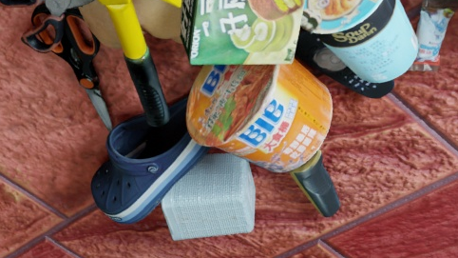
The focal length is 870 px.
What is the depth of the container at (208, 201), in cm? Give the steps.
Edge pixels: (162, 199), (255, 198)
Real size parallel to the image plane ≈ 12.6 cm
Apparent size = sqrt((255 - 162)^2 + (199 - 198)^2) = 93 px
Depth = focal length * real size / apparent size = 870 * 12.6 / 93 = 117.9 cm
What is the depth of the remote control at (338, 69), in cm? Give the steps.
Edge pixels: (297, 40), (387, 93)
Real size parallel to the image plane ≈ 12.3 cm
Apparent size = sqrt((387 - 297)^2 + (93 - 40)^2) = 104 px
Depth = focal length * real size / apparent size = 870 * 12.3 / 104 = 102.9 cm
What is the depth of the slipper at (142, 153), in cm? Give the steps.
Edge pixels: (186, 99), (94, 200)
Real size parallel to the image plane ≈ 17.5 cm
Apparent size = sqrt((186 - 94)^2 + (200 - 99)^2) = 137 px
Depth = focal length * real size / apparent size = 870 * 17.5 / 137 = 111.1 cm
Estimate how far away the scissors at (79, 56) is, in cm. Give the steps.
Edge pixels: (25, 34), (113, 126)
Real size parallel to the image plane ≈ 16.2 cm
Apparent size = sqrt((113 - 25)^2 + (126 - 34)^2) = 127 px
Depth = focal length * real size / apparent size = 870 * 16.2 / 127 = 111.0 cm
